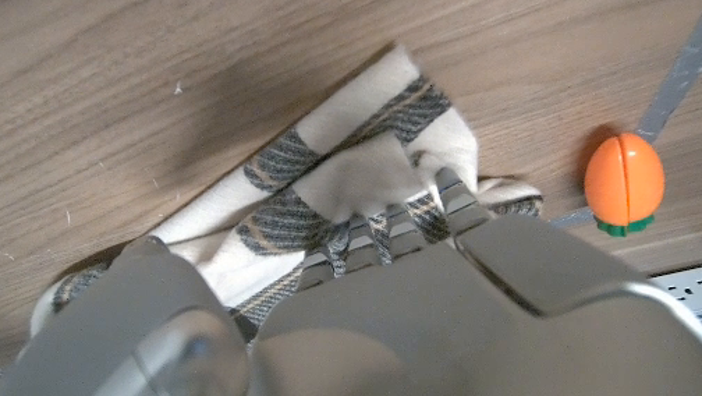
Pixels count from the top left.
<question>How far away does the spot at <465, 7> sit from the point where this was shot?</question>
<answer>13.4 centimeters.</answer>
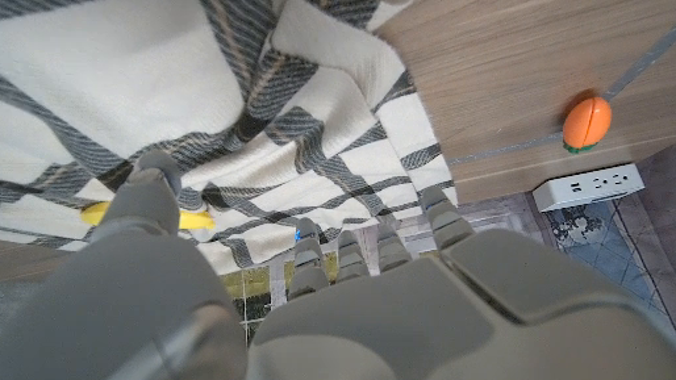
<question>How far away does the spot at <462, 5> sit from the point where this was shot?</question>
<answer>20.3 centimeters.</answer>
